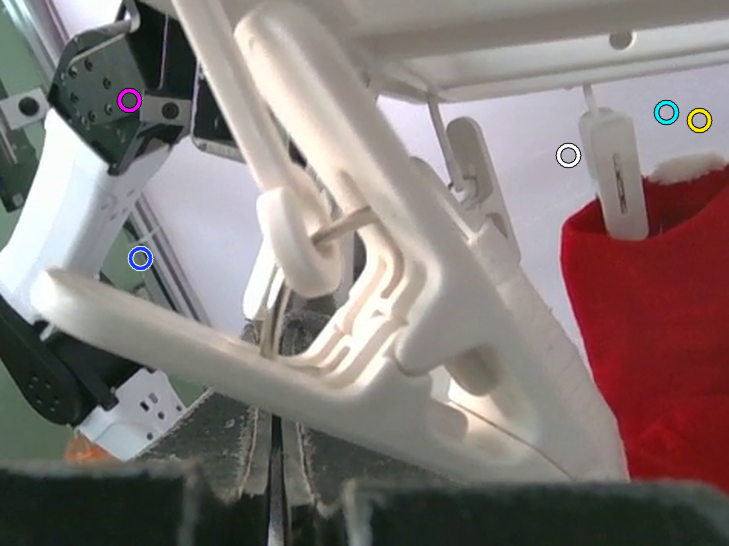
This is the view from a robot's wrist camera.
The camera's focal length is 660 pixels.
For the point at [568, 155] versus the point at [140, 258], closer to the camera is the point at [568, 155].
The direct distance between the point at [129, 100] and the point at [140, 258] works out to 0.546 m.
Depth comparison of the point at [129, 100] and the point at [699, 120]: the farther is the point at [699, 120].
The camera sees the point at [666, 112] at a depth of 0.566 m.
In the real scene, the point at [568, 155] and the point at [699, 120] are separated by 0.102 m, point to point.
